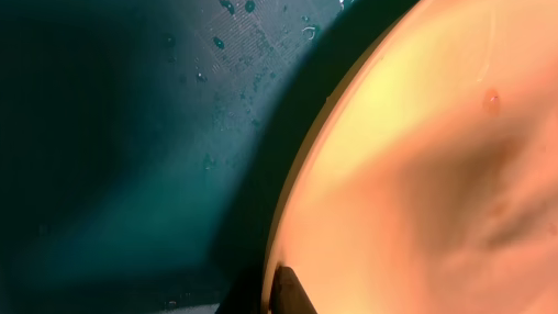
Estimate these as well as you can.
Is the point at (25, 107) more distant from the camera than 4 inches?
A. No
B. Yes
A
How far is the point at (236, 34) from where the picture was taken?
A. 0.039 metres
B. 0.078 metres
B
